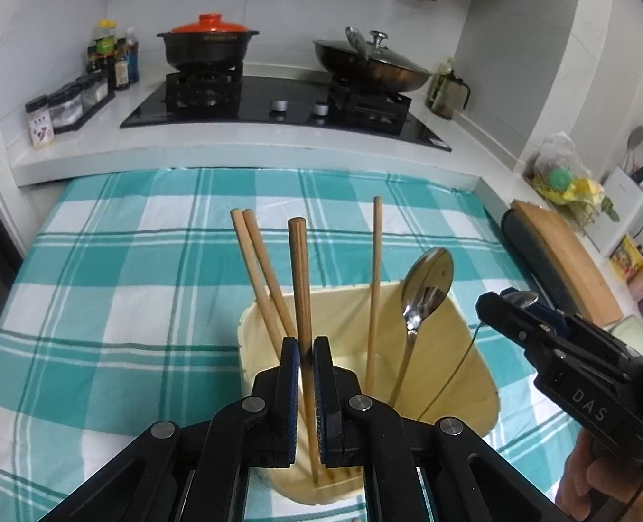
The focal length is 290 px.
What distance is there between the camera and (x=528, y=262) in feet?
1.509

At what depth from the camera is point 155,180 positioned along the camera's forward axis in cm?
42.0

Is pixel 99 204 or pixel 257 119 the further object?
pixel 257 119

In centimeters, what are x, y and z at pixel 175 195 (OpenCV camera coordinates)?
(-22.5, -10.4, 40.7)

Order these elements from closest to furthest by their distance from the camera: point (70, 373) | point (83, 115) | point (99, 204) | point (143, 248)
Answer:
1. point (70, 373)
2. point (143, 248)
3. point (99, 204)
4. point (83, 115)

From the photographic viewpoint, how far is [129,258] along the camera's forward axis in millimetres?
314

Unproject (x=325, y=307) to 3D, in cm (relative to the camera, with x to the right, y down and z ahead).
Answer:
(0.3, 3.2, 20.0)

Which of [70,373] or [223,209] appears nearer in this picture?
[70,373]

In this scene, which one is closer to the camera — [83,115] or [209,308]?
[209,308]

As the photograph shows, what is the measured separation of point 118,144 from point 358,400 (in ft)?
1.785

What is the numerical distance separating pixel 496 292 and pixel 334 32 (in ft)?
2.999

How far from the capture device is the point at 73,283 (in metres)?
0.268

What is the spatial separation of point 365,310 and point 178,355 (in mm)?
185

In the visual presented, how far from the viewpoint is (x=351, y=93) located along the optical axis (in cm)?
65.0

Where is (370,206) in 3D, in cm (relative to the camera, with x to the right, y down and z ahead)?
(8.4, -9.2, 48.7)

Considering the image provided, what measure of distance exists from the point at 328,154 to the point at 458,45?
2.898 ft

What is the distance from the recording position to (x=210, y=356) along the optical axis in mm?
261

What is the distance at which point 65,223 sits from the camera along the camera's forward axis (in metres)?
0.324

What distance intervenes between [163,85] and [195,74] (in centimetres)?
19.1

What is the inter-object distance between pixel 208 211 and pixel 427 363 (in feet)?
1.135

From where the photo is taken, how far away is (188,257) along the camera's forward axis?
337 millimetres

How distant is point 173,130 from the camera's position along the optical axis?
450 mm

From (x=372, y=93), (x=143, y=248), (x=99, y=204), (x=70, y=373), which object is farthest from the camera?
(x=372, y=93)
